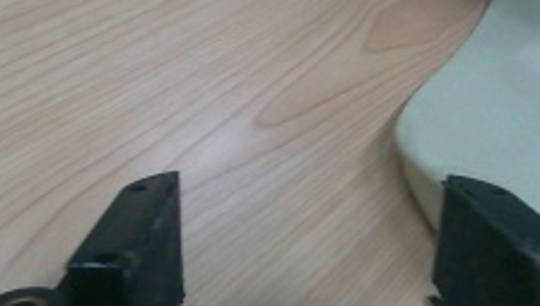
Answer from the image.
**As seen in the photo, which lies farther from the camera: the spot at x=114, y=39 or the spot at x=500, y=278?**
the spot at x=114, y=39

**Does the spot at x=302, y=287 appear closer to the camera than the spot at x=403, y=124 in this picture?**
yes

**camera distance: the spot at x=488, y=42 less than the spot at x=136, y=193?**
no

**The spot at x=261, y=263 — depth? Answer in centimetres.**
13.5 cm

